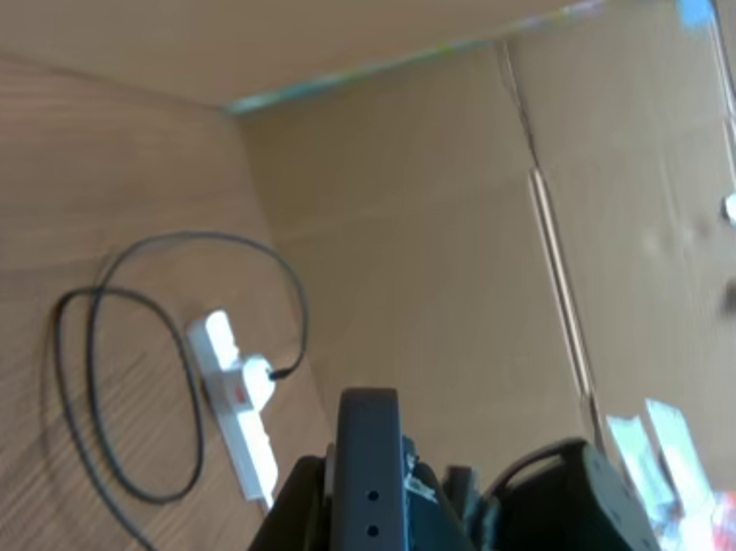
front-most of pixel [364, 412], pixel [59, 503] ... pixel [364, 412]
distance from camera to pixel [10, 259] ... 0.423 m
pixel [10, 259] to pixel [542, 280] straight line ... 0.788 m
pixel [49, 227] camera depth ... 0.474 m
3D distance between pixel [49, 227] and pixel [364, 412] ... 0.465 m
